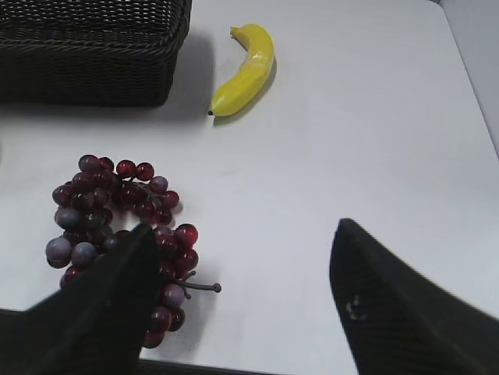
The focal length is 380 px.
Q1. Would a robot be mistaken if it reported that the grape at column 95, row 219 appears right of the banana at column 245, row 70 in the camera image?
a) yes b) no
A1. a)

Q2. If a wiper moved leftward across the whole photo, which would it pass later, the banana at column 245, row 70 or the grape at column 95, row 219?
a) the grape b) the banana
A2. a)

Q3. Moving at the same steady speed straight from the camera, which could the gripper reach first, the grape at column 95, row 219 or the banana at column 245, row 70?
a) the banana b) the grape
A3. b)

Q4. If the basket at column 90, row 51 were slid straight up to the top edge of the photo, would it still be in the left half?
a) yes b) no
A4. a)

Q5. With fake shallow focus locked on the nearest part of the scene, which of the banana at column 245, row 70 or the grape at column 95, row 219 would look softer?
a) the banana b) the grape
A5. a)

